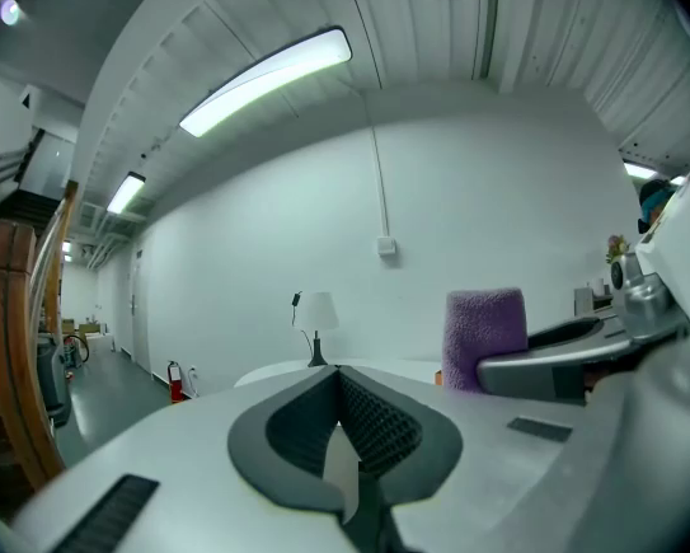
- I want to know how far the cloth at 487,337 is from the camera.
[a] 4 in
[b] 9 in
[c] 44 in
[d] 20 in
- a
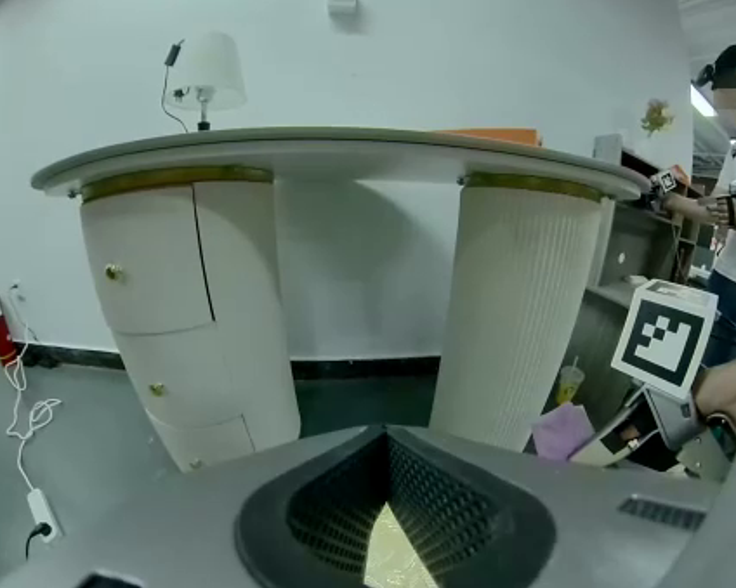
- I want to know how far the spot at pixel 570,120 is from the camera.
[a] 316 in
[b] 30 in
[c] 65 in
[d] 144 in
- b
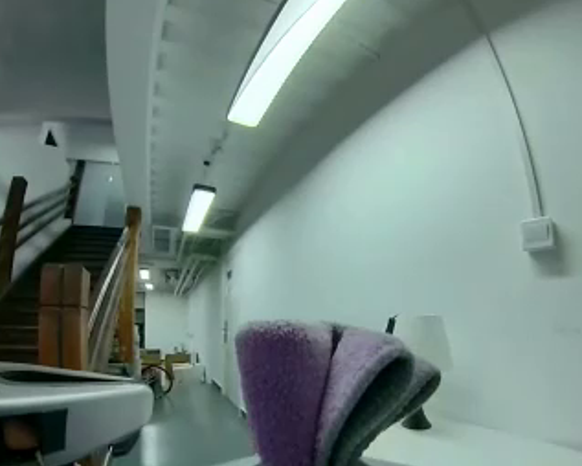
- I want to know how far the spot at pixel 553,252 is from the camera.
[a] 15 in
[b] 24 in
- b
